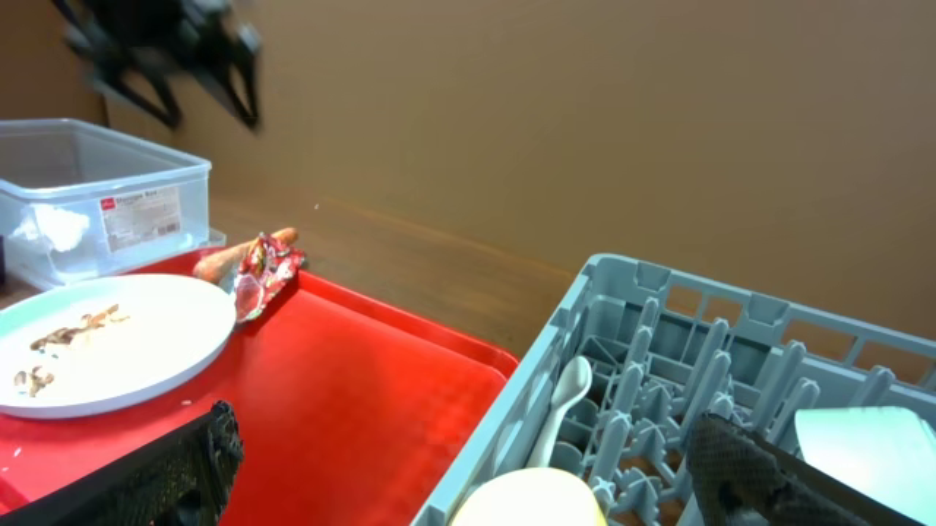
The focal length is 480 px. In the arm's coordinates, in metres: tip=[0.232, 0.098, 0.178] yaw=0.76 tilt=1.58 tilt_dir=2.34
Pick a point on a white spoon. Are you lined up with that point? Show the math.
White spoon: pixel (563, 402)
Spot straight below the gripper: below the image
Gap right in the image: about 0.090 m
Gap up in the image: about 0.198 m
Image right, in the arm's axes = (cos(yaw), sin(yaw)) = (cos(0.76), sin(0.76)) = (0.725, 0.689)
Image up, in the arm's axes = (-sin(yaw), cos(yaw)) = (-0.689, 0.725)
Move = gap right * image right + gap up * image up = 0.090 * (0.725, 0.689) + 0.198 * (-0.689, 0.725) = (-0.071, 0.206) m
Goal = tip + move = (0.232, 0.098) + (-0.071, 0.206) = (0.161, 0.304) m
Distance to move = sqrt((-0.071)^2 + 0.206^2) = 0.218 m
Lined up (within 0.02 m)? 0.218 >= 0.02, so no
